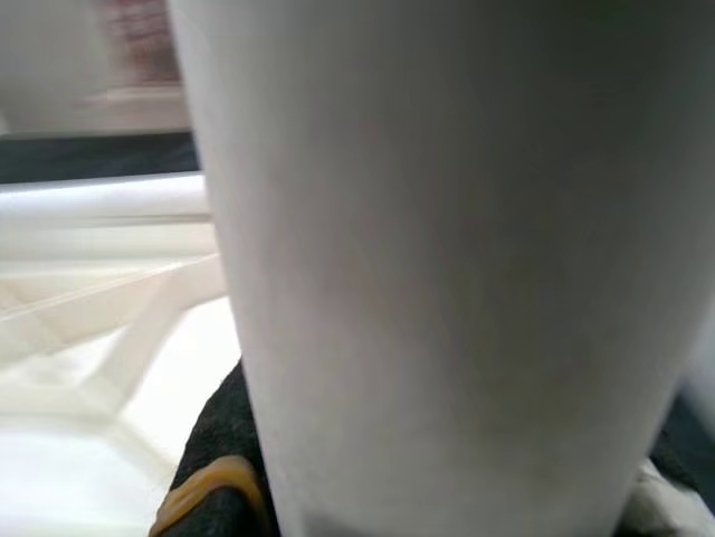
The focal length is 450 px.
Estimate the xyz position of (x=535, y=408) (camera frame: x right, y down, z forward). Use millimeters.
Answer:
(20, 16, 52)

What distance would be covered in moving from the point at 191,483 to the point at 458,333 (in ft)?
0.137

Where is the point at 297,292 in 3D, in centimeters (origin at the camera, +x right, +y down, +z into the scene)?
(-0.7, 0.3, 5.0)

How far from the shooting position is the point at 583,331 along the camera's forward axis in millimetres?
48

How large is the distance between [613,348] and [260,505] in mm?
50

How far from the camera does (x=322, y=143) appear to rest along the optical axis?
4.2 centimetres

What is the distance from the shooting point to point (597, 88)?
38 millimetres

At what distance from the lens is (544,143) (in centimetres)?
3.9

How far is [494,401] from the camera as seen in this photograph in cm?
5.1

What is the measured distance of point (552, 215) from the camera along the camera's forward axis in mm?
42

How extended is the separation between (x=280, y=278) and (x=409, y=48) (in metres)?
0.027

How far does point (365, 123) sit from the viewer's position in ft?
0.133

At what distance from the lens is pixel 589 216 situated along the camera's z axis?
0.042 metres

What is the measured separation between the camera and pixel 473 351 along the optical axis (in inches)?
1.89

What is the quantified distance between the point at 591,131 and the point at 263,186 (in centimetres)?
3.1

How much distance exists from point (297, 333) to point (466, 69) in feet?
0.108

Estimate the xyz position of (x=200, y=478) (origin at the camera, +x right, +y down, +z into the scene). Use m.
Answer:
(-0.021, 0.029, 0.061)
